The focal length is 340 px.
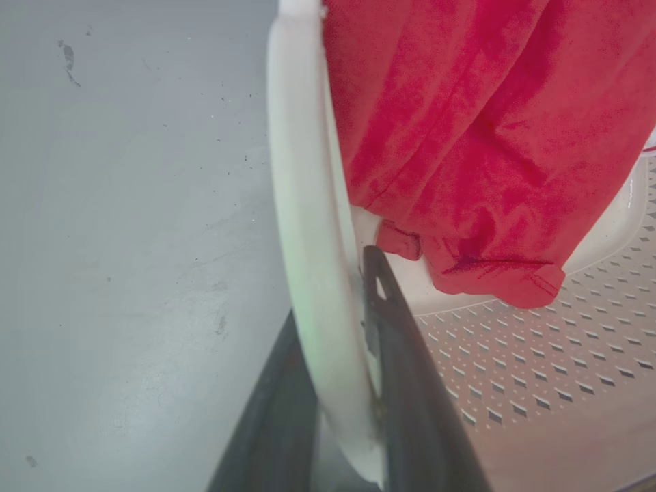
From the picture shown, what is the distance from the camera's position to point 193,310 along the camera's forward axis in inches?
9.77

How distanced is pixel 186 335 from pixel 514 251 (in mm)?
238

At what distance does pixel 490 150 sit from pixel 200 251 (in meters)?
0.20

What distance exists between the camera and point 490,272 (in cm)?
22.6

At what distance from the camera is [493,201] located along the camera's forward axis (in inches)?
8.04

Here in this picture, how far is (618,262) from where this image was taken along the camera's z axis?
0.25 m

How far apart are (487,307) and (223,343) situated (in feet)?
0.65

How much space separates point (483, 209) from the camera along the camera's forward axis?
0.20 meters

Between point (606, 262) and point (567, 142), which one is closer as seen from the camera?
point (567, 142)

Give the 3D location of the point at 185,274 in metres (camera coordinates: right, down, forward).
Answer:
(-0.098, 0.020, 0.243)

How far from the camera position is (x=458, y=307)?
0.25 m

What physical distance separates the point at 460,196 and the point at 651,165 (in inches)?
7.55

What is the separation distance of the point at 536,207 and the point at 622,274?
0.10 meters

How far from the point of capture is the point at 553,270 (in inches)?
8.65

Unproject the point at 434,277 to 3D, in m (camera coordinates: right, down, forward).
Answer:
(0.080, 0.024, 0.246)

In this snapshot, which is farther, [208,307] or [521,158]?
[208,307]

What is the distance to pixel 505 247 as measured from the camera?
0.22 m

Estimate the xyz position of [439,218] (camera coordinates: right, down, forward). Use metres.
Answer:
(0.072, -0.018, 0.214)

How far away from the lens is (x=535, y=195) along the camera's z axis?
201 mm

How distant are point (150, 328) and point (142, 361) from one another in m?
0.03
